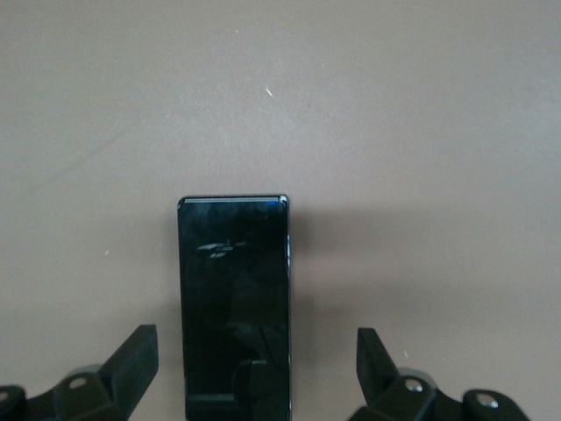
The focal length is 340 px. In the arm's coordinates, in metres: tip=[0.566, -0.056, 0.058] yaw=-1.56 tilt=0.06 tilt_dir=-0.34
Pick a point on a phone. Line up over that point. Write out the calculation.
Phone: pixel (234, 237)
Going straight down, the gripper lands at: (262, 308)
Error right in the picture ≈ -0.016 m
Error up in the picture ≈ 0.043 m
Picture right, in the arm's axes = (cos(yaw), sin(yaw)) = (cos(-1.56), sin(-1.56)) = (0.011, -1.000)
Picture up, in the arm's axes = (-sin(yaw), cos(yaw)) = (1.000, 0.011)
Move = error right * picture right + error up * picture up = -0.016 * (0.011, -1.000) + 0.043 * (1.000, 0.011) = (0.043, 0.016) m
Goal = tip + move = (0.566, -0.056) + (0.043, 0.016) = (0.609, -0.040) m
Length of the move = sqrt(0.043^2 + 0.016^2) = 0.046 m
Lined up before the move (within 0.02 m)? 0.046 >= 0.02, so no
